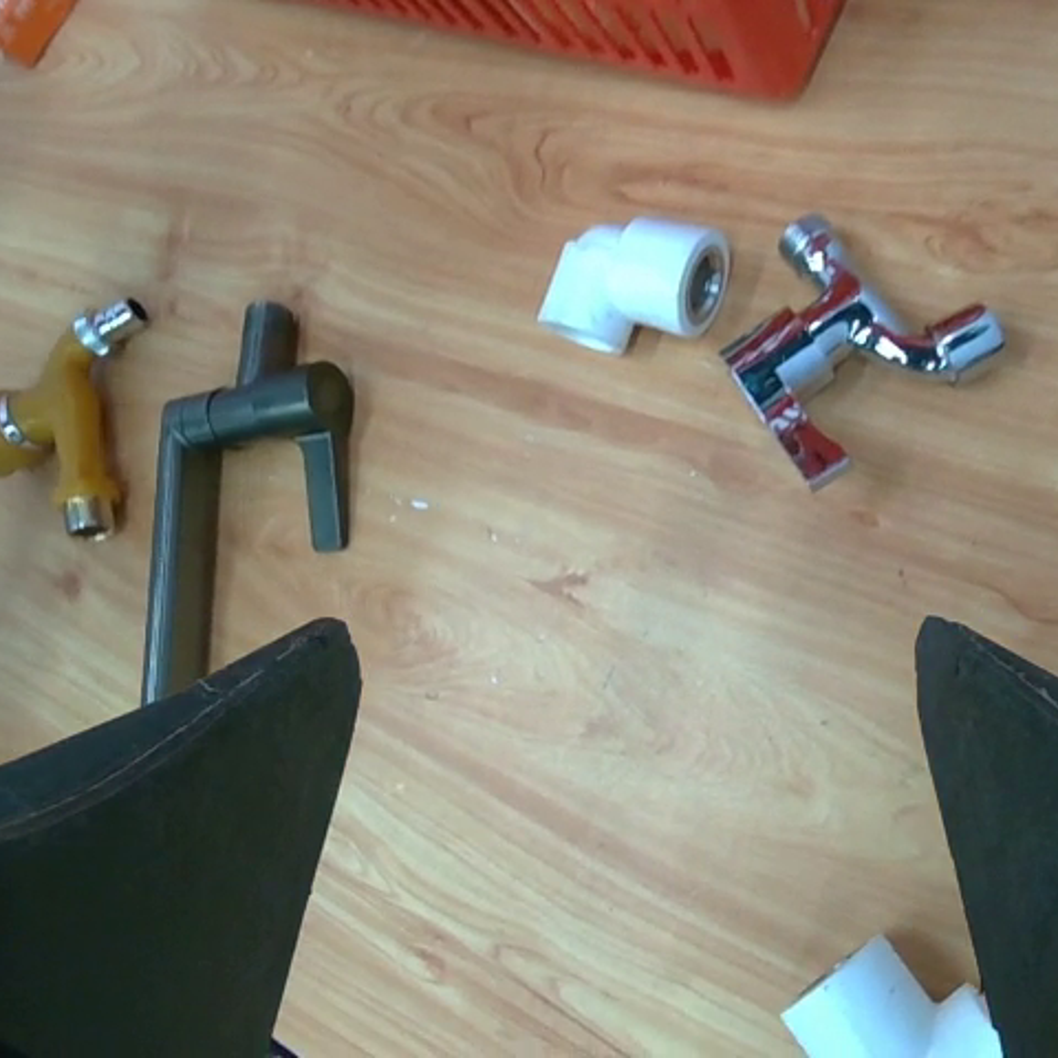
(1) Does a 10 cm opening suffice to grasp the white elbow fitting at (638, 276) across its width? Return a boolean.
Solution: True
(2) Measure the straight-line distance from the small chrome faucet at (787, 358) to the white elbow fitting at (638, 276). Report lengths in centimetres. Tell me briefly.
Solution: Approximately 5.9 cm.
